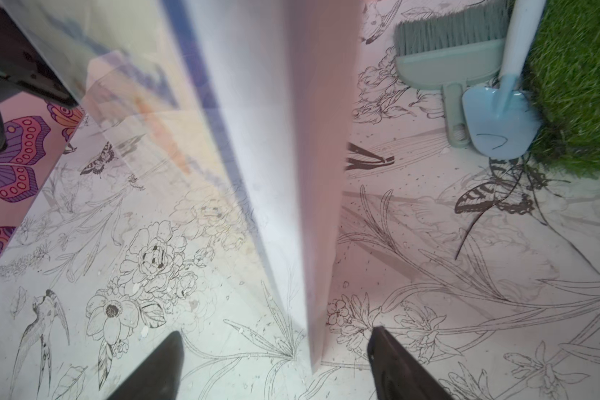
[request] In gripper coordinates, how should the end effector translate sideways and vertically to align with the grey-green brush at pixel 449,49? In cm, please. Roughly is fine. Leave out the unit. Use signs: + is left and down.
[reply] [-21, -12]
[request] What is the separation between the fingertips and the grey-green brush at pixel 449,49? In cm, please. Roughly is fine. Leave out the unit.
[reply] 37
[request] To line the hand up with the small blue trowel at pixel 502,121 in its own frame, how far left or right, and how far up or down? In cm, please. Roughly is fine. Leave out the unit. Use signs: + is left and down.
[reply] [-22, -5]
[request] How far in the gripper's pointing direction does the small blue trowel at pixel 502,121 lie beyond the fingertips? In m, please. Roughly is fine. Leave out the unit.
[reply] 0.19
